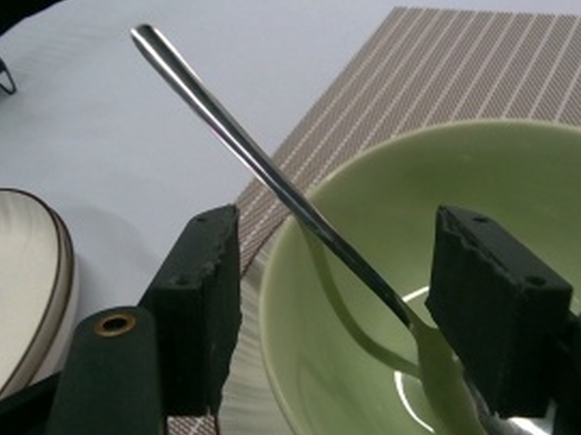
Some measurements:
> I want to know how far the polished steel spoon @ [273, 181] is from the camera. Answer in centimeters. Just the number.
14.8
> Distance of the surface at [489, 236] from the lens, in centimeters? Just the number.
8.0
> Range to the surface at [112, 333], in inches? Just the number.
2.6
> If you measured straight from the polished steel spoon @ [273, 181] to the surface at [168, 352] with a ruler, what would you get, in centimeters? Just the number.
8.2
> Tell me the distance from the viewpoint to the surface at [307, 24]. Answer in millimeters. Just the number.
377
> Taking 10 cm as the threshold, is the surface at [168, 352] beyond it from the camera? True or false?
False.
